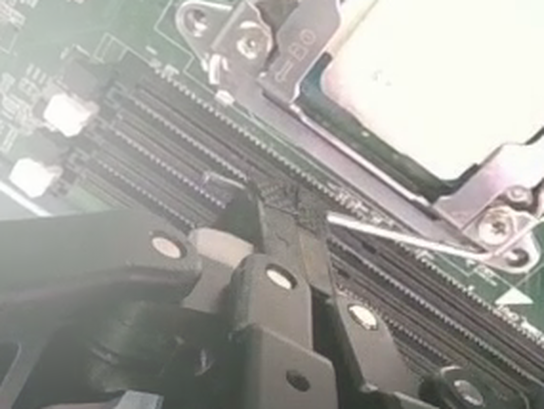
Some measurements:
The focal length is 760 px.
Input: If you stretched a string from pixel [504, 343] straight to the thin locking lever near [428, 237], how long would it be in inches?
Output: Estimated: 1.5 in.
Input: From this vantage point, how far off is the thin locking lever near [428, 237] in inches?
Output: Looks like 7.4 in.
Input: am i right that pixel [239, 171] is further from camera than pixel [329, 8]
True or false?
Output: true
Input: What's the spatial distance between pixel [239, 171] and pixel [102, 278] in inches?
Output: It's about 3.6 in.
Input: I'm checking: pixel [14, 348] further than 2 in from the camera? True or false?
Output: true
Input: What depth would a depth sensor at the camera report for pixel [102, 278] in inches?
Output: About 3.8 in.
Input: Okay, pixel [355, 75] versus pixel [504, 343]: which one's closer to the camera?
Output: pixel [355, 75]
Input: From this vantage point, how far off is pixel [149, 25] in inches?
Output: Somewhere near 6.8 in.
